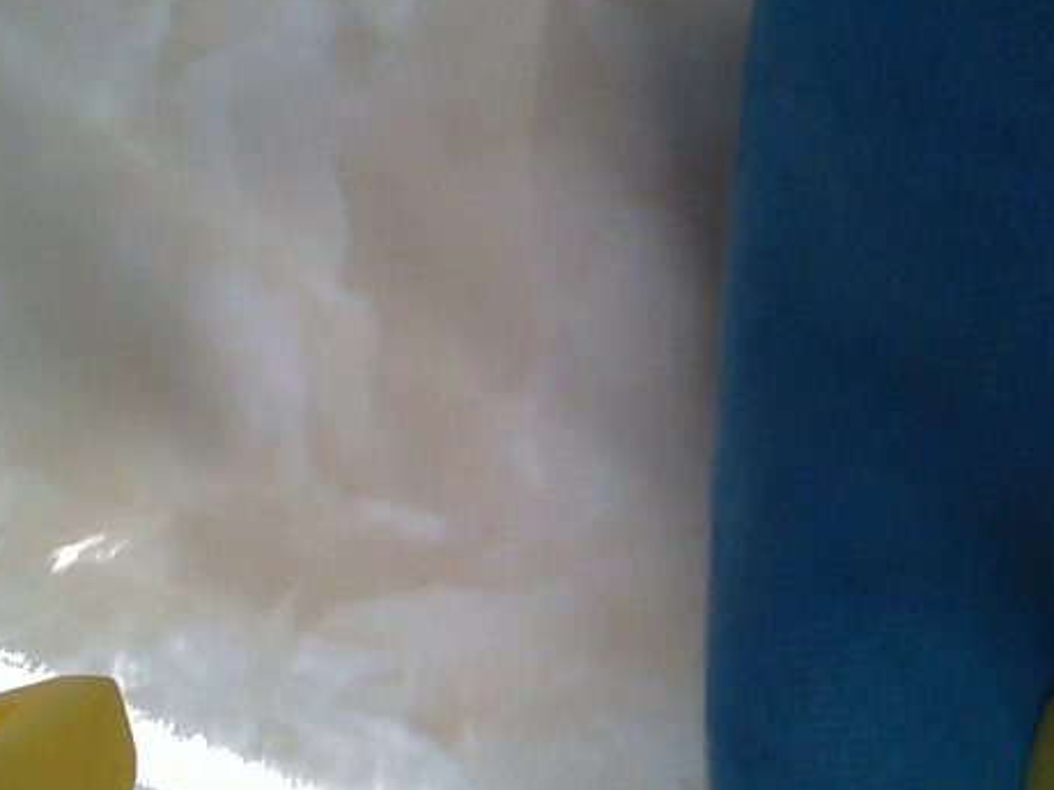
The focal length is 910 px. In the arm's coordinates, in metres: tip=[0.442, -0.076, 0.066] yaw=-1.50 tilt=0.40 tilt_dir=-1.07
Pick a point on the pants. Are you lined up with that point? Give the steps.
Pants: at (1006, 301)
Where the gripper would land: (469, 535)
Gap right in the image ≈ 0.043 m
Gap up in the image ≈ 0.044 m
Image right, in the arm's axes = (cos(yaw), sin(yaw)) = (cos(-1.50), sin(-1.50)) = (0.071, -0.997)
Image up, in the arm's axes = (-sin(yaw), cos(yaw)) = (0.997, 0.071)
Move = gap right * image right + gap up * image up = 0.043 * (0.071, -0.997) + 0.044 * (0.997, 0.071) = (0.047, -0.040) m
Goal = tip + move = (0.442, -0.076) + (0.047, -0.040) = (0.489, -0.116) m
Distance to move = sqrt(0.047^2 + (-0.040)^2) = 0.062 m
Lined up (within 0.02 m)? 0.062 >= 0.02, so no
